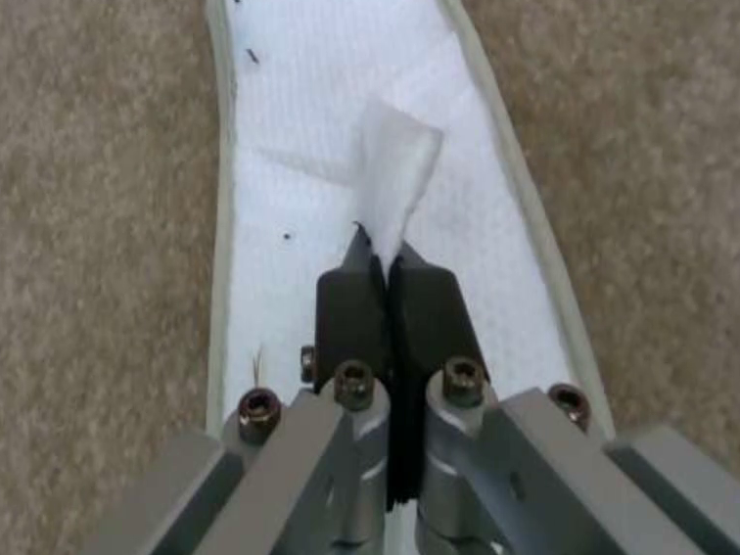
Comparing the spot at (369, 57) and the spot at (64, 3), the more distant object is the spot at (64, 3).
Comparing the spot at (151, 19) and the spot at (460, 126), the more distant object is the spot at (151, 19).
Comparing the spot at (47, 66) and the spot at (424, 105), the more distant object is the spot at (47, 66).
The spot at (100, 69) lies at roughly 19 centimetres from the camera.
